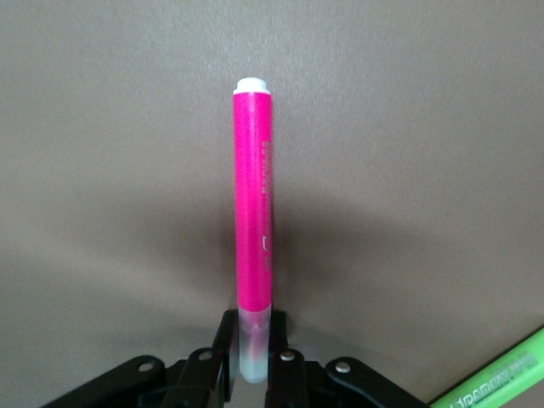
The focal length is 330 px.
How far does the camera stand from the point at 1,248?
145mm

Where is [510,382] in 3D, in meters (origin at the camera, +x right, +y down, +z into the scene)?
(0.112, 0.083, 0.156)

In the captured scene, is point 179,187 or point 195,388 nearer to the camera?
point 195,388

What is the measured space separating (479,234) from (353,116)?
7.9 centimetres

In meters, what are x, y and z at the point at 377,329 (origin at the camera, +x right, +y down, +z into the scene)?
(0.049, 0.058, 0.156)

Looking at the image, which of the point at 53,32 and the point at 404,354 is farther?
the point at 404,354

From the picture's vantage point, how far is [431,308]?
155 mm

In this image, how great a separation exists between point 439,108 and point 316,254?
0.080 metres

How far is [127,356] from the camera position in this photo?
0.158m

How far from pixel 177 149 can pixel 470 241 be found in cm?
13.6

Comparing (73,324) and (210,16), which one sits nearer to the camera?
(210,16)

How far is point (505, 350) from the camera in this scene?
16.3cm

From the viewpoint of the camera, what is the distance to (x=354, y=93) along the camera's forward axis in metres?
0.133

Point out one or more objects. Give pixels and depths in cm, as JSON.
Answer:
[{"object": "pink marker", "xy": [252, 195], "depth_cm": 12.8}]

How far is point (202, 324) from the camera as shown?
0.156 metres

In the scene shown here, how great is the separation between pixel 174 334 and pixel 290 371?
0.072m

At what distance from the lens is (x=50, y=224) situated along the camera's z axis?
14.3 cm

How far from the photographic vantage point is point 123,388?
0.099 meters
